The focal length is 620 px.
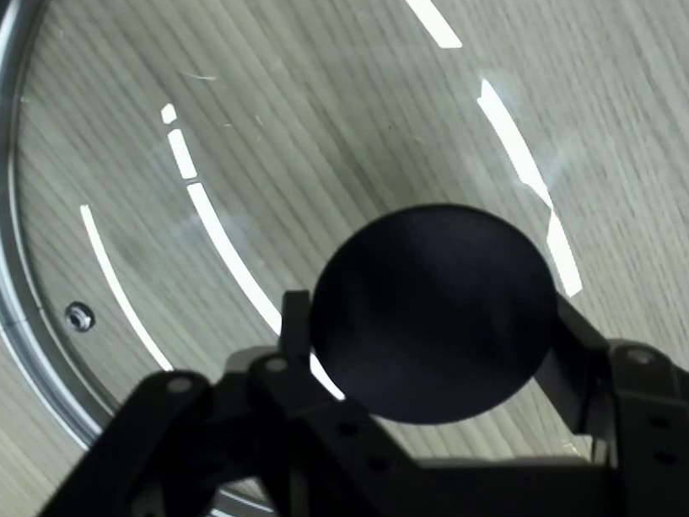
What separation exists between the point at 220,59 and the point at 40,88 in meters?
0.06

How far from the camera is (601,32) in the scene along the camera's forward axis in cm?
18.7

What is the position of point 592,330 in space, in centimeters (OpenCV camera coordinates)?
(5.6, 1.6, 14.3)

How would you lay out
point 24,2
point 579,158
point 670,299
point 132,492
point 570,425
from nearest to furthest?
point 132,492
point 570,425
point 24,2
point 579,158
point 670,299

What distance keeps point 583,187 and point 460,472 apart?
0.14 m

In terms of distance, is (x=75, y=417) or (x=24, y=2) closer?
(x=24, y=2)

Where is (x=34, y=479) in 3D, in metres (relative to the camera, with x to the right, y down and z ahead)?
(-0.128, 0.091, 0.246)

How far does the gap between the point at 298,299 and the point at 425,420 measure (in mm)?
43

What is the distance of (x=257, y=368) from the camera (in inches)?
4.72

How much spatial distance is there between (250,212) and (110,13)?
0.07 m

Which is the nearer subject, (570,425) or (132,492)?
(132,492)

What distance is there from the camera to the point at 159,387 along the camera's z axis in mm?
112

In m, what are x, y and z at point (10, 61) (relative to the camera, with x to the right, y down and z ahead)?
(-0.102, -0.060, 0.182)

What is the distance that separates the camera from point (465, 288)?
0.476 ft

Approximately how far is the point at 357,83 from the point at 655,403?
0.13 m

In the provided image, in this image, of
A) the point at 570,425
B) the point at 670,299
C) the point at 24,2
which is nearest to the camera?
the point at 570,425

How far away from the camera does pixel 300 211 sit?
0.672 feet

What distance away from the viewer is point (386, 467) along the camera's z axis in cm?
8.5

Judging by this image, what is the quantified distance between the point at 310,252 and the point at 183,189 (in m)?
0.05

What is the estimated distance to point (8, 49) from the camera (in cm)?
18.0

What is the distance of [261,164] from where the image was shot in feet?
0.65

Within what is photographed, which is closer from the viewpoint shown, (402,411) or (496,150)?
(402,411)

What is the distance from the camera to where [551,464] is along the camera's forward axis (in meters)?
0.10
